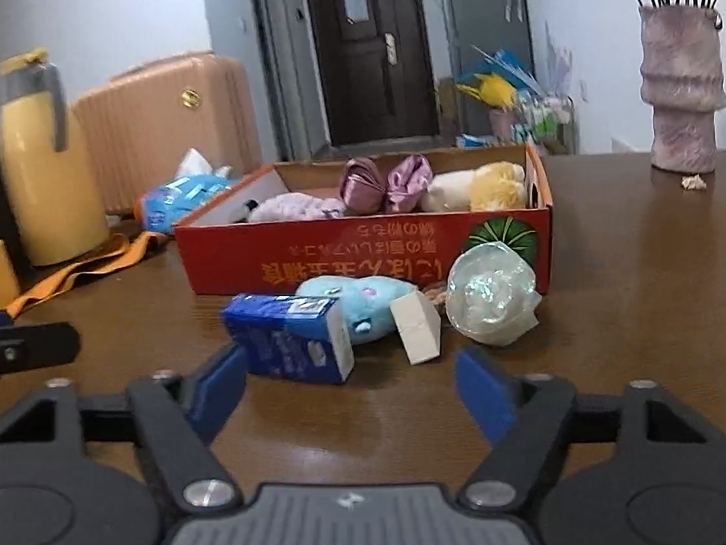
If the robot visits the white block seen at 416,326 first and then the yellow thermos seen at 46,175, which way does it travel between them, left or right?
Left

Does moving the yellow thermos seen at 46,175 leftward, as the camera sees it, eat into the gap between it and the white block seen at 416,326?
No

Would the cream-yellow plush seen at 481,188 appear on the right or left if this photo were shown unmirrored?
Right

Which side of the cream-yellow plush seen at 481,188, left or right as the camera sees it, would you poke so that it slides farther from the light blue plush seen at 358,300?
Left

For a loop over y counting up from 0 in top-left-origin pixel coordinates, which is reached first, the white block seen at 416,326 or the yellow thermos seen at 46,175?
The yellow thermos

